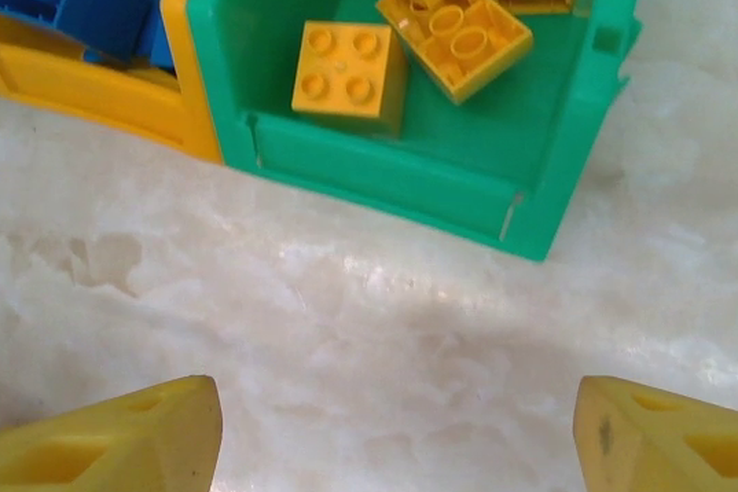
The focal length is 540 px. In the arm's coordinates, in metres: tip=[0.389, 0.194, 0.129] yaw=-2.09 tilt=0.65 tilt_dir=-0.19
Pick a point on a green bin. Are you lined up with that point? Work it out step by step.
Green bin: pixel (395, 160)
Going straight down, the gripper lands at: (471, 340)
Offset right in the image ≈ -0.017 m
Offset up in the image ≈ 0.060 m
Image right, in the arm's axes = (cos(yaw), sin(yaw)) = (cos(-2.09), sin(-2.09)) = (-0.496, -0.868)
Image up, in the arm's axes = (-sin(yaw), cos(yaw)) = (0.868, -0.496)
Move = offset right × image right + offset up × image up = -0.017 × (-0.496, -0.868) + 0.060 × (0.868, -0.496) = (0.061, -0.015) m
Target = tip + move = (0.389, 0.194) + (0.061, -0.015) = (0.450, 0.179) m
Distance to move = √(0.061² + (-0.015)²) = 0.063 m
Lined up (within 0.02 m)? 0.063 ≥ 0.02, so no
